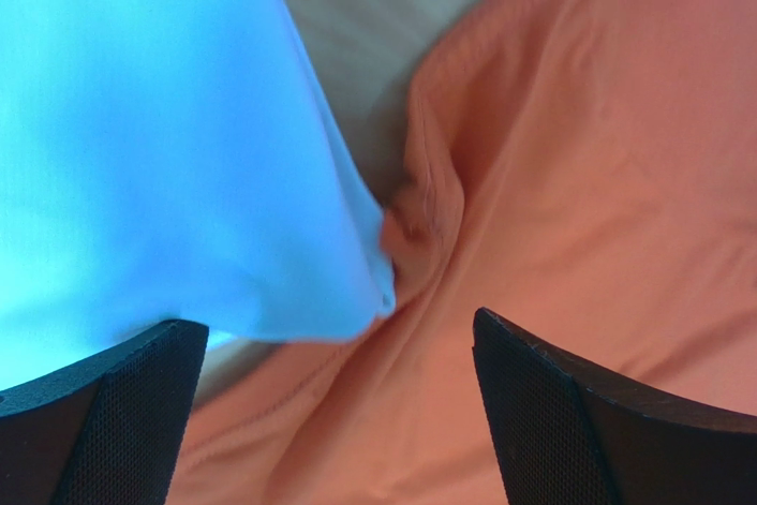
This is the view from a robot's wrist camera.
The white cloth t-shirt at (91, 182) is to the right of the end effector, true? Answer yes or no.
=> no
i need the depth for the white cloth t-shirt at (91, 182)
(in inches) Use a full sentence.
=> The scene depth at the white cloth t-shirt at (91, 182) is 5 inches.
